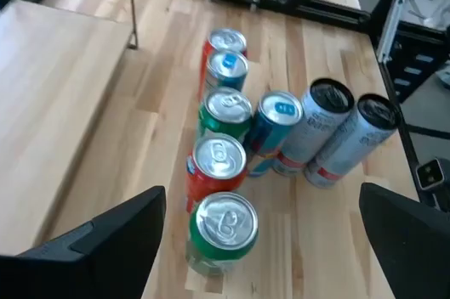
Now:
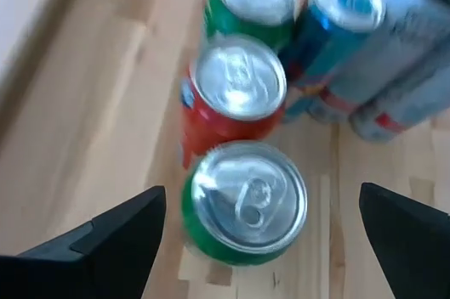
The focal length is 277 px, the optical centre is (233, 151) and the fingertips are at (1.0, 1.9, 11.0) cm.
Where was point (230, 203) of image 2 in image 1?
[215, 224]
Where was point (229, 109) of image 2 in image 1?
[214, 173]
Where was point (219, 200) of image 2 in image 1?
[209, 223]
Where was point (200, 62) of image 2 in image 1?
[197, 148]
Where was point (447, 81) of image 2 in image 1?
[349, 147]
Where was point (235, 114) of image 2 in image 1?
[218, 176]
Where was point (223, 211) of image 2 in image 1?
[214, 228]
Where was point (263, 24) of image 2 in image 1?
[233, 122]
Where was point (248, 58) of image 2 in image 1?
[224, 145]
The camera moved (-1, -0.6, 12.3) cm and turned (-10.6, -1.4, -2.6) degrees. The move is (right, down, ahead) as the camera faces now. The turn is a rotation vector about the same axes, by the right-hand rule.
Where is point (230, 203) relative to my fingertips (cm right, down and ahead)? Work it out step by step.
Same point in image 1: (215, 224)
Lens distortion: small
With the camera's turn undone = (215, 224) rotated by (10.6, 1.4, 2.6) degrees = (220, 170)
Shift in y = 170 - 203 = -33 px
Pixels from centre = 170 - 151 = 19 px
Depth = (focal length * move down - pixels from centre * move ahead) / shift = (277 * (-0.6) - 19 * 12.3) / (-33) = (-166.2 - 233.7) / (-33) = -399.9 / (-33) = 12.1 cm
Right of the camera = (x - centre x) * depth / focal length = (230 - 233) * 12.1 / 277 = -0.1 cm
Down from the camera = (y - centre y) * depth / focal length = (203 - 151) * 12.1 / 277 = 2.3 cm
Offset = (right, down, depth) - fingertips = (-0.1, 2.3, 12.1) - (1.0, 1.9, 11.0) = (-1.1, 0.4, 1.1) cm
Would the fingertips close on that exact spot? maybe
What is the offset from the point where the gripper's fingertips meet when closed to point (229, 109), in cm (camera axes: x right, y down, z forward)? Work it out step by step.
Same point in image 1: (214, 173)
Lens distortion: small, but the shift is too small to rely on once the turn is undone
Depth ~ 14.5 cm
Right of the camera = (x - centre x) * depth / focal length = (229 - 233) * 14.5 / 277 = -0.2 cm
Down from the camera = (y - centre y) * depth / focal length = (109 - 151) * 14.5 / 277 = -2.2 cm
Offset = (right, down, depth) - fingertips = (-0.2, -2.2, 14.5) - (1.0, 1.9, 11.0) = (-1.2, -4.1, 3.5) cm
Would the fingertips close on that exact spot? no
